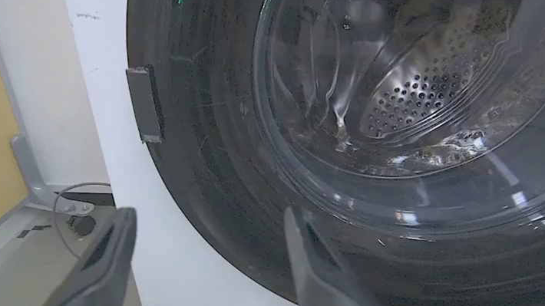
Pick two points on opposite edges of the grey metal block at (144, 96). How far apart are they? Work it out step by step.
Physical size ≈ 6.3 cm
Opposite edges: (138, 67), (154, 143)
Size in pixels = sqrt((154 - 138)^2 + (143 - 67)^2) = 78 px
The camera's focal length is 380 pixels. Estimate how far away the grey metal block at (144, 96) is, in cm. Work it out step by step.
Depth = focal length * physical size / size in pixels = 380 * 6.3 / 78 = 30.7 cm
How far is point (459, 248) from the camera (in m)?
0.343
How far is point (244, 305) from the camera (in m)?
0.458
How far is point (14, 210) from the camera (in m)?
1.029
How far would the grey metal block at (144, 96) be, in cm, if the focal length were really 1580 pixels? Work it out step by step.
Depth = focal length * physical size / size in pixels = 1580 * 6.3 / 78 = 127.6 cm
